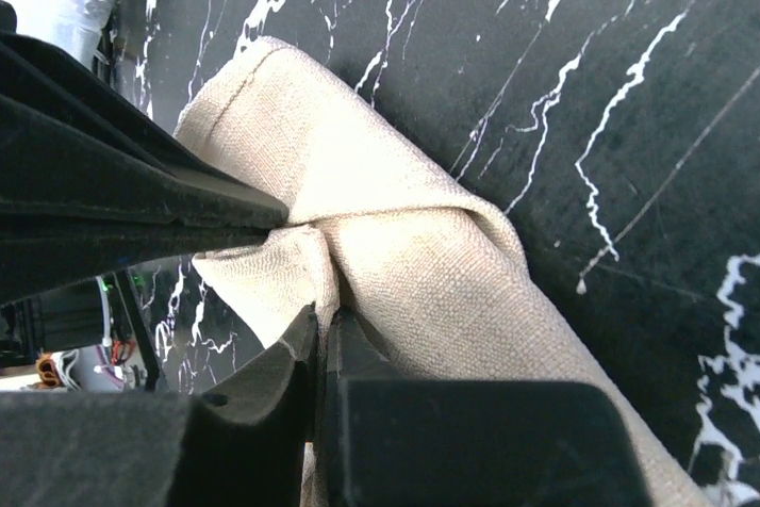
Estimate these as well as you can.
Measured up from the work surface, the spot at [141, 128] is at 59 millimeters.
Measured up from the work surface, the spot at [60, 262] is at 85 millimeters.
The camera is 98 millimeters above the work surface.
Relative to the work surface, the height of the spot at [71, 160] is 83 millimeters.
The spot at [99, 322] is 22 millimeters above the work surface.
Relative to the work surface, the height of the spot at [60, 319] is 50 millimeters.
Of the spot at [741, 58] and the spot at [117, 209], the spot at [741, 58] is lower.
